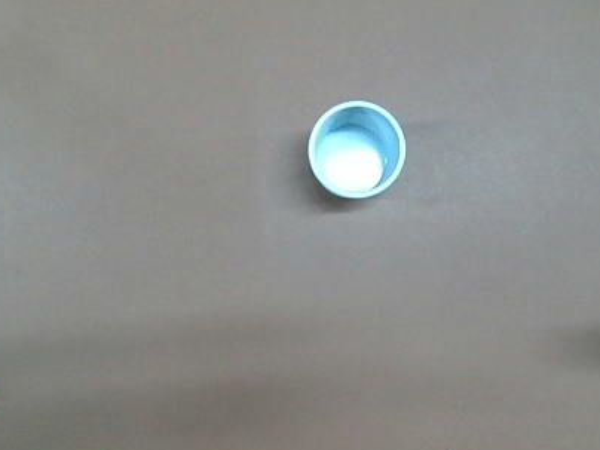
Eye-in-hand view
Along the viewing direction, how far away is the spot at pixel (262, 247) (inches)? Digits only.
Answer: 25.1
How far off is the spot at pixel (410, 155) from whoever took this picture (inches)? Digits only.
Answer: 24.8
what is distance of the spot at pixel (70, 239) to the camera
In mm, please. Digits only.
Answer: 649
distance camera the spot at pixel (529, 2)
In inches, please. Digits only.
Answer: 24.6
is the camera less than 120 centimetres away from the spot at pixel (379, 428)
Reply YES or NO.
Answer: YES
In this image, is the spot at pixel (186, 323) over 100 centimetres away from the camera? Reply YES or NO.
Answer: NO
